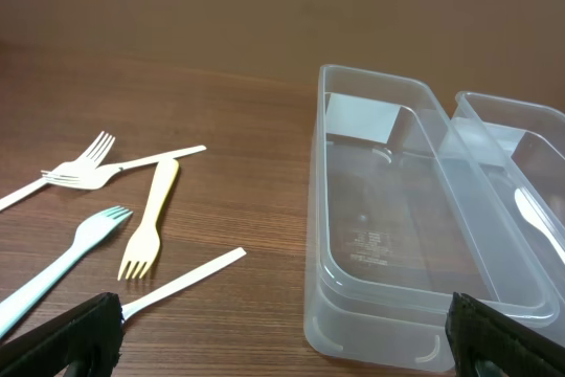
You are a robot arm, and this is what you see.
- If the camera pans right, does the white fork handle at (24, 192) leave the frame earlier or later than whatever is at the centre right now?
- Earlier.
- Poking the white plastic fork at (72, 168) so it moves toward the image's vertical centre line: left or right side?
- Left.
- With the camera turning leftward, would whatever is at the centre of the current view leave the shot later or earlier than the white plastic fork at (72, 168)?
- Earlier.
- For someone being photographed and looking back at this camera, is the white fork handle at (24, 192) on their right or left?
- Right.
